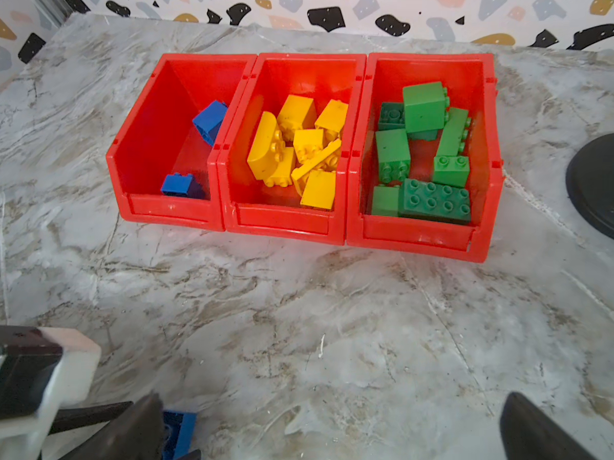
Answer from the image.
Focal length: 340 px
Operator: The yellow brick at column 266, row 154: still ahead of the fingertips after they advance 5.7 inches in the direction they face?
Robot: yes
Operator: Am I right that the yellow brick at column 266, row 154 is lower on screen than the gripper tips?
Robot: no
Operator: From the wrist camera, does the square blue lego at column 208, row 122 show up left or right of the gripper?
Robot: left
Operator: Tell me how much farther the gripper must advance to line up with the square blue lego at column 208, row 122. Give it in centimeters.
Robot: 34.5 centimeters
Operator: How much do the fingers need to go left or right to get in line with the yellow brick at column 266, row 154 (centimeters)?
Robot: 6.3 centimeters to the left
